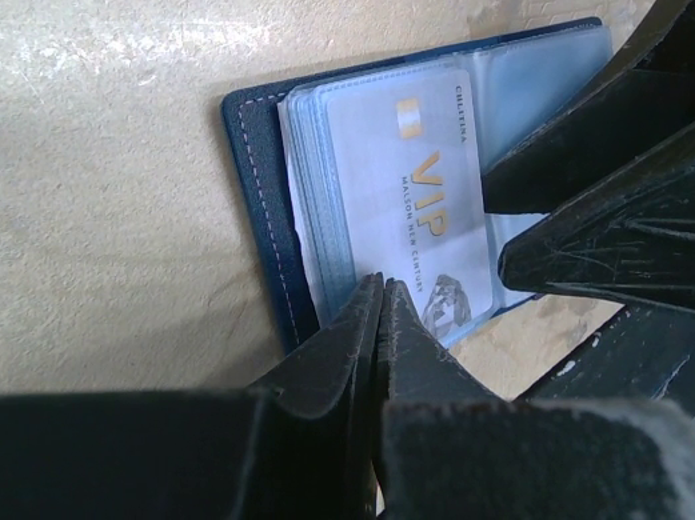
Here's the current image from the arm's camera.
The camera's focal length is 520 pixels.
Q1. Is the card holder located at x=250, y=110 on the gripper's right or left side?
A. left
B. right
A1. A

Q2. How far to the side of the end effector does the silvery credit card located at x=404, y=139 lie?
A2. 0.6 cm right

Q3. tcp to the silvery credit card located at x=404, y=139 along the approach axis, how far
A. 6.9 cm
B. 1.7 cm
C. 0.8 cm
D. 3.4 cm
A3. D

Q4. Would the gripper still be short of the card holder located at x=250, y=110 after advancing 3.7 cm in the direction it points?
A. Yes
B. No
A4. B

